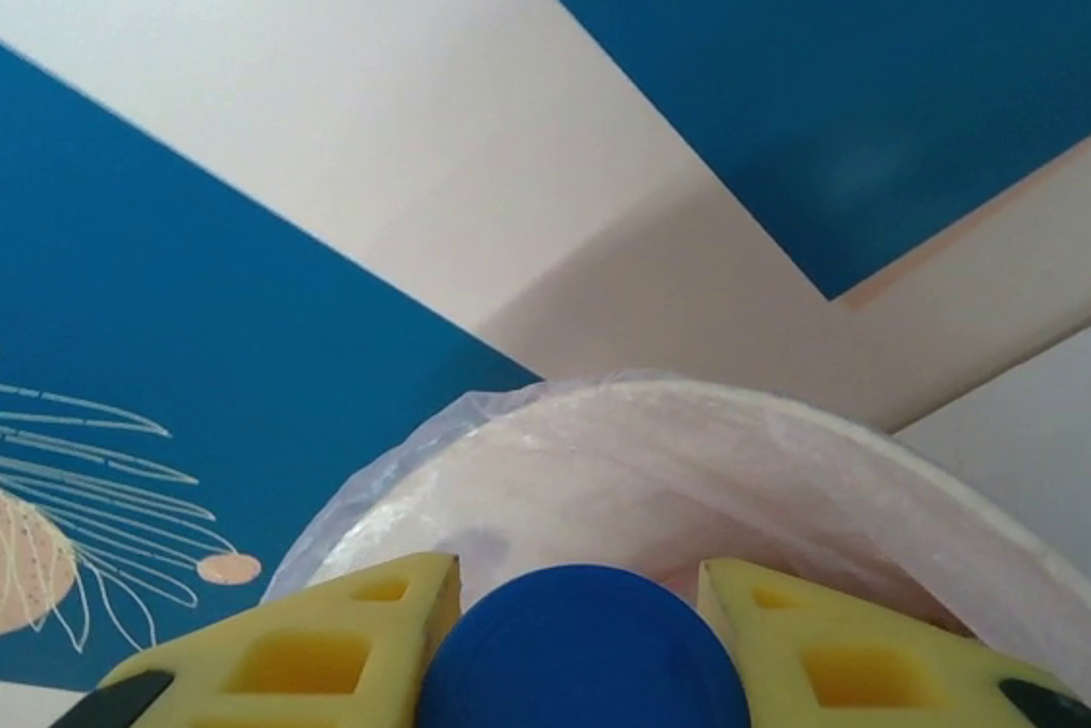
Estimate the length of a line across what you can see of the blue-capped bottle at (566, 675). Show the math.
True size ≈ 2.9 cm
Endpoints: (427, 675), (736, 675)
Size in the image = 736 - 427 = 309 px
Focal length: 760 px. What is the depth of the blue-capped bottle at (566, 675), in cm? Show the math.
Distance from the camera = focal length · true size / size in the image = 760 · 2.9 / 309 = 7.1 cm
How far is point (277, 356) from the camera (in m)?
0.322
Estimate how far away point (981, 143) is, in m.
0.308
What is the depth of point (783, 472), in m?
0.187
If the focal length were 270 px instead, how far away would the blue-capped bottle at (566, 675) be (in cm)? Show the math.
Distance from the camera = focal length · true size / size in the image = 270 · 2.9 / 309 = 2.5 cm
